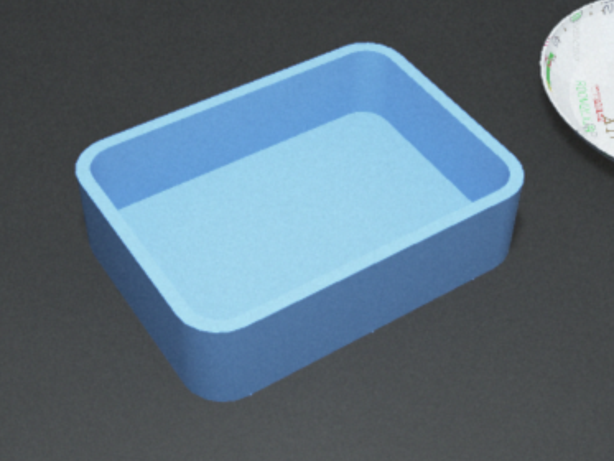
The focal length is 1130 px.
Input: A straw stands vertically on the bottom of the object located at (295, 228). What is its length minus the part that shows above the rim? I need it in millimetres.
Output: 40 millimeters
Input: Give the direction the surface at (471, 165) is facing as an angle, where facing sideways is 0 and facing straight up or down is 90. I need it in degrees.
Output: 0°
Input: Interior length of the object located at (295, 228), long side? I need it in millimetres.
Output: 161 millimeters
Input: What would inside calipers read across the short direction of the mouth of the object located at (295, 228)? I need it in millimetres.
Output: 116 millimeters
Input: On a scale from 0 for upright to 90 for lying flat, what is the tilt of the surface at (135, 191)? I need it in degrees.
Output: 1°
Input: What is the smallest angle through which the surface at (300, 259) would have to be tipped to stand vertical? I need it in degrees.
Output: 90°
